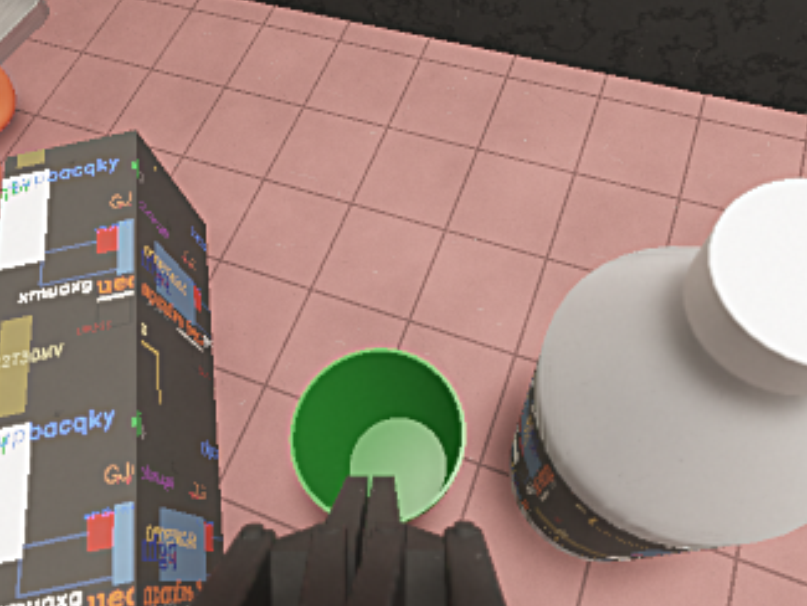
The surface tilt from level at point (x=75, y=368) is 0°.
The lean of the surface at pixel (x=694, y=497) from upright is 30°.
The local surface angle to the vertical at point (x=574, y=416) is 30°.
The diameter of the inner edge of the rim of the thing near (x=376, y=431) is 5.4 centimetres.
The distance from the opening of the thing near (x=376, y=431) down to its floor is 6.5 centimetres.
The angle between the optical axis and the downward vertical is 24°.
